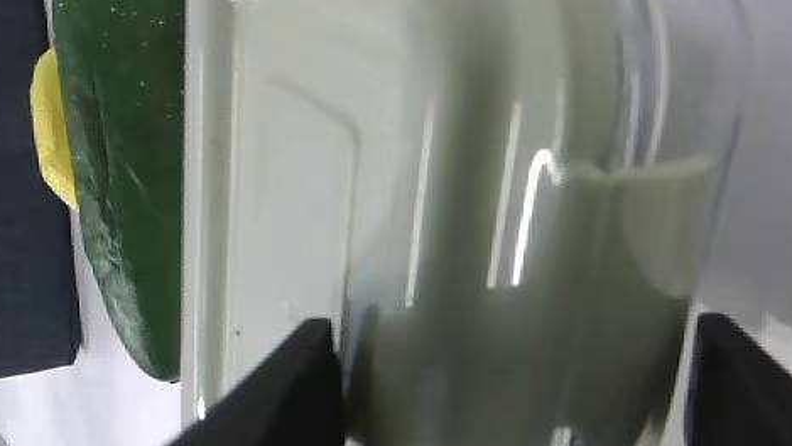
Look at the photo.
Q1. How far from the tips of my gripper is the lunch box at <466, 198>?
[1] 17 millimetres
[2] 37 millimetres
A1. 2

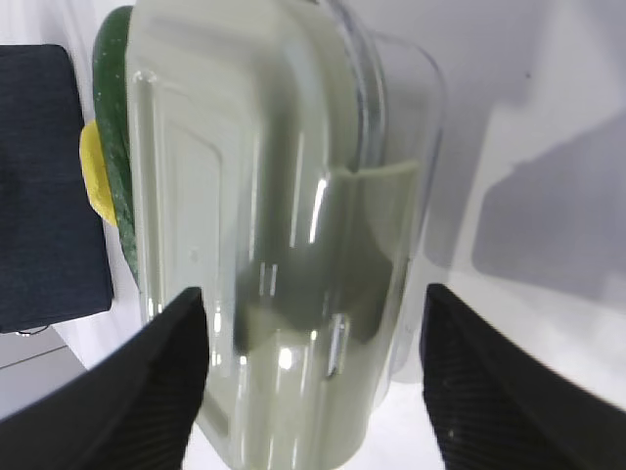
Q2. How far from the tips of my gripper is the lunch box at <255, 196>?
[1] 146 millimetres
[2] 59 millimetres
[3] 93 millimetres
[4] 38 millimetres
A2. 4

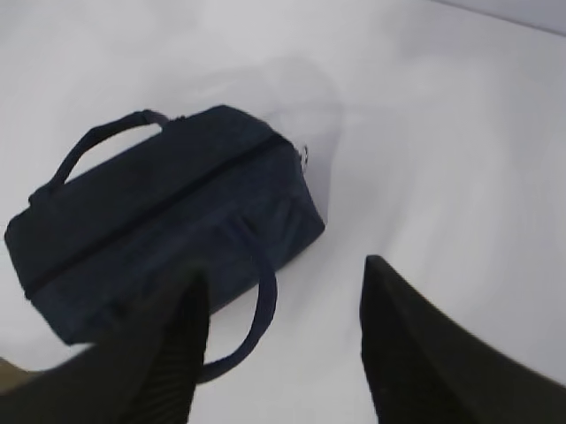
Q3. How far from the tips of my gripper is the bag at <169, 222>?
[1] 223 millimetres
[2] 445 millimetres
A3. 1

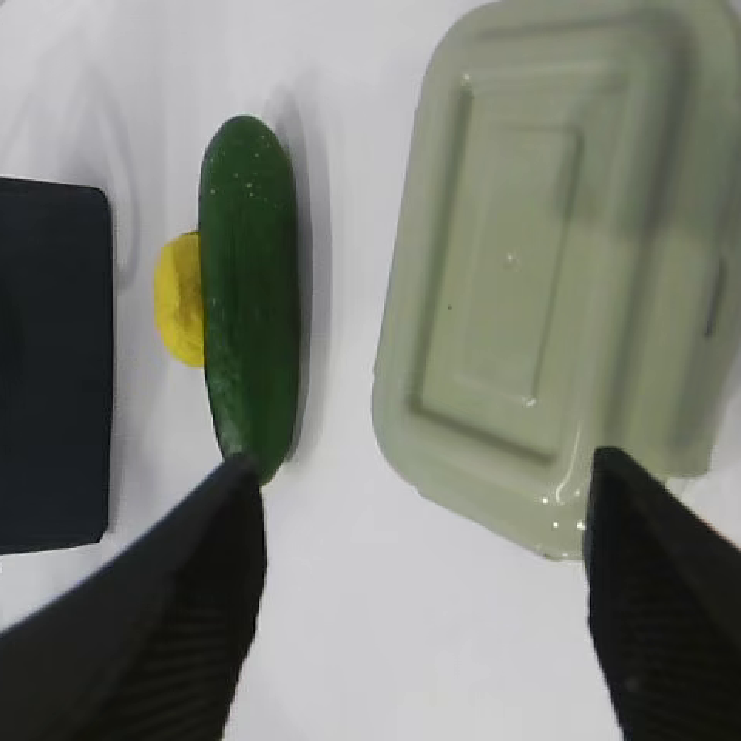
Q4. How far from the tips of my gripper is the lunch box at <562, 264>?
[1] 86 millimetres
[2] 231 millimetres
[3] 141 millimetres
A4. 1

